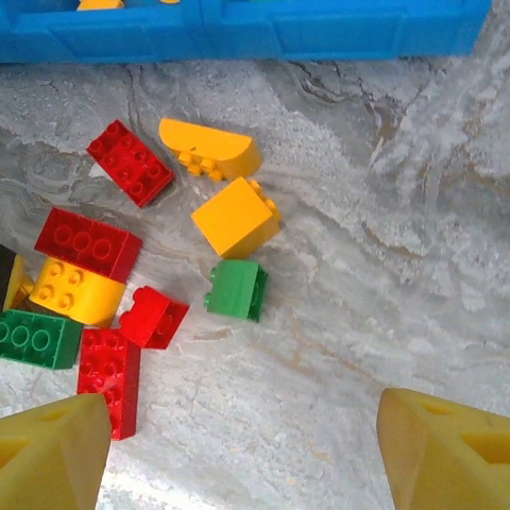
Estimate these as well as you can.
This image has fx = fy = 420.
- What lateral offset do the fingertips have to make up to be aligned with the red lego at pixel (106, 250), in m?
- Probably 0.085 m to the left.
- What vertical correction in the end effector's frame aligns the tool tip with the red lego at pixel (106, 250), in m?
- It's 0.038 m down.
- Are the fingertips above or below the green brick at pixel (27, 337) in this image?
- The fingertips appear below the green brick at pixel (27, 337) in the image.
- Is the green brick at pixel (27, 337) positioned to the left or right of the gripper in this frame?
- I'd say left.
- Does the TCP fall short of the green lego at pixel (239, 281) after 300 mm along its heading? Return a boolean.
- false
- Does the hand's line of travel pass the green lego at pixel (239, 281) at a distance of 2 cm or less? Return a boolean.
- false
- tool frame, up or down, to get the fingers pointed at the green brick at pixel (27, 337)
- It's down.
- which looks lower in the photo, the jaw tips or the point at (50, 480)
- The point at (50, 480) is lower in the photo.
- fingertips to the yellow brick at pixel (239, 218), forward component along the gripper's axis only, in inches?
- I'd say 6.0 in.
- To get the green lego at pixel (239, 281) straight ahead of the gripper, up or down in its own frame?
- It's down in the gripper's frame.
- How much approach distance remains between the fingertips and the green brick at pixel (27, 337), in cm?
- Around 15.0 cm to go.
